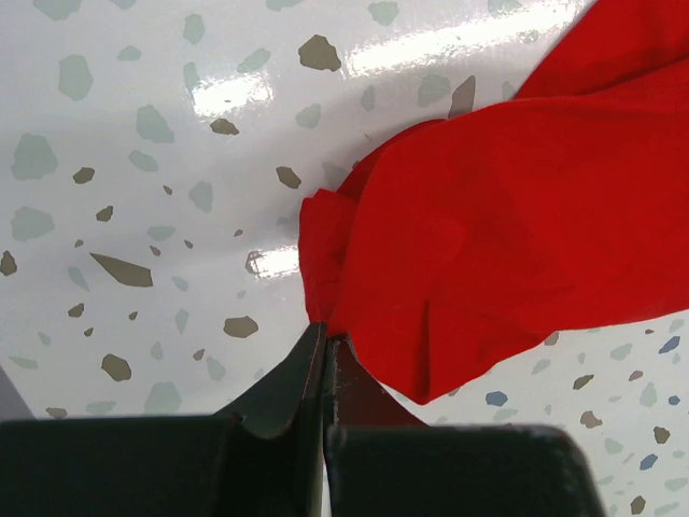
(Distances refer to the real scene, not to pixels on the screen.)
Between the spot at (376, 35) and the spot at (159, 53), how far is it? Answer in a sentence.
The direct distance between the spot at (159, 53) and the spot at (376, 35) works out to 98 mm.

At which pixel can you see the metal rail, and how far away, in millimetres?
No metal rail in view, so I can't say.

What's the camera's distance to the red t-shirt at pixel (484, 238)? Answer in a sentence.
From the lens, the red t-shirt at pixel (484, 238) is about 220 mm away.

